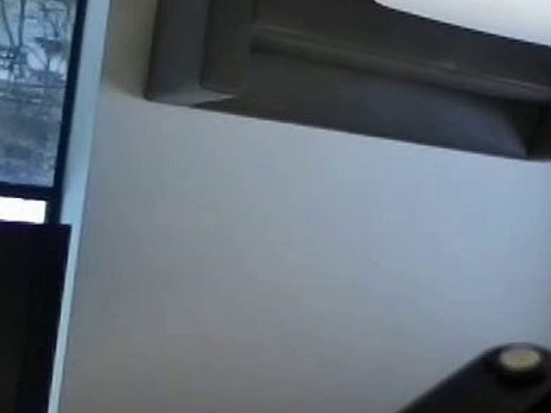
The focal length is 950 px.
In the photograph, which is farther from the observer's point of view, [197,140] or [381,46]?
[197,140]

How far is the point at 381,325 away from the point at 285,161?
920 millimetres

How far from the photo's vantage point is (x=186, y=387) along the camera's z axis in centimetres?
439.4

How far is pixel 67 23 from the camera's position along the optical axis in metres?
4.478

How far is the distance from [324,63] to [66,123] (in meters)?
1.194

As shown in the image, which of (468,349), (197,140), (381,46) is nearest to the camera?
(381,46)

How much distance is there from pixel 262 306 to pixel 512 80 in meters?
1.522

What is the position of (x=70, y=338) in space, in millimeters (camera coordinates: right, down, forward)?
(-813, 541, 4271)

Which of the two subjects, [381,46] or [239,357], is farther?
[239,357]

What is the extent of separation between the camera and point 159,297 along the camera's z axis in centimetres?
435.7

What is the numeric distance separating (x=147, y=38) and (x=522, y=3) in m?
1.839

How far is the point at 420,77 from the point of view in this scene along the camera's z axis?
4.154 meters

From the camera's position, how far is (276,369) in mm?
4496

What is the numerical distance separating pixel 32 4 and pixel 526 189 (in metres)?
2.467

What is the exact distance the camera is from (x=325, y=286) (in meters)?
4.542

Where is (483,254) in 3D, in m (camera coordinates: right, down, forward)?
(1.050, 0.247, 4.759)

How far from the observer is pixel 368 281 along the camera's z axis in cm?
459.5

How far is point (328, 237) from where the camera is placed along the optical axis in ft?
14.893

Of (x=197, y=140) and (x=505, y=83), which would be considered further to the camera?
(x=197, y=140)

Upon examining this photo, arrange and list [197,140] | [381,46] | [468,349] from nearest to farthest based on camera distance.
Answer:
1. [381,46]
2. [197,140]
3. [468,349]

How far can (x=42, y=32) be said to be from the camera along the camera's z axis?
14.597 feet

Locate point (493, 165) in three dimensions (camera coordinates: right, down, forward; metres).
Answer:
(1.102, -0.208, 4.754)

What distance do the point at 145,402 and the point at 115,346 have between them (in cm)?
27.7
